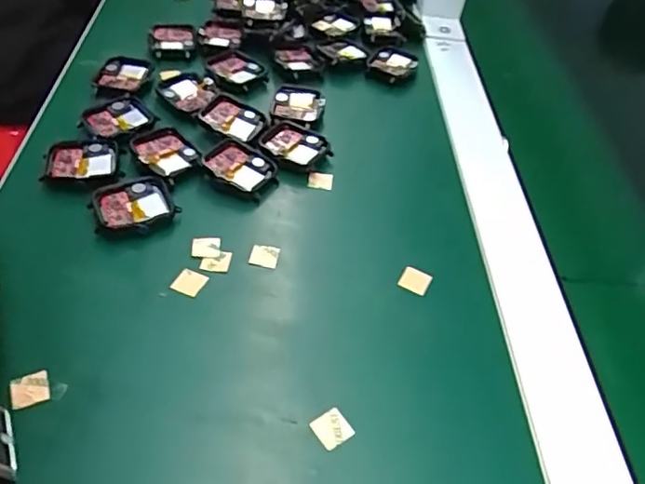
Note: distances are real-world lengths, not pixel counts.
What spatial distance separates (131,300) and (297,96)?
206 millimetres

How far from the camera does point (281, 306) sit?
297 millimetres

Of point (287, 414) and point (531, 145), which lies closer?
point (287, 414)

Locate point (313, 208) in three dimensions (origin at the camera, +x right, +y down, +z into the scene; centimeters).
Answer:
(-0.6, -2.2, 35.2)

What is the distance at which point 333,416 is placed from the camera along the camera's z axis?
256 millimetres

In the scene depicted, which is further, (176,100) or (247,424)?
(176,100)

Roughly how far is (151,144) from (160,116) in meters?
0.034

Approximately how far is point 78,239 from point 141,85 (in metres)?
0.145

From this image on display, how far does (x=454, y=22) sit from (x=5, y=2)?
512 millimetres

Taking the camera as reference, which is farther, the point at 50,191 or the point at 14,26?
the point at 14,26

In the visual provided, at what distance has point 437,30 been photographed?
0.513 metres

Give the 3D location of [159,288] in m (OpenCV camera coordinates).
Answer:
(-0.089, 0.025, 0.296)

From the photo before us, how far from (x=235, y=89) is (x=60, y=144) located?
0.130 metres

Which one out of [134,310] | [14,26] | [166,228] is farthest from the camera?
[14,26]

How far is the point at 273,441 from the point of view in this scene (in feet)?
0.812

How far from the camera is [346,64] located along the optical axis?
456 millimetres

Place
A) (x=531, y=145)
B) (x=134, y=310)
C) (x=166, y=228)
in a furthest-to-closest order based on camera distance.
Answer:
(x=531, y=145) > (x=166, y=228) > (x=134, y=310)

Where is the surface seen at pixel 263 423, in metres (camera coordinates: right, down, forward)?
(-0.027, 0.084, 0.252)

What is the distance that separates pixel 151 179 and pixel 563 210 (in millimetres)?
815

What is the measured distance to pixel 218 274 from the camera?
30.7 cm

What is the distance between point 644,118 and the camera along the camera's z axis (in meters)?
1.295

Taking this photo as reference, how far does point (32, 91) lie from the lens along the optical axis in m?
0.705

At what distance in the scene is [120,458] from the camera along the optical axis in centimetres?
23.8
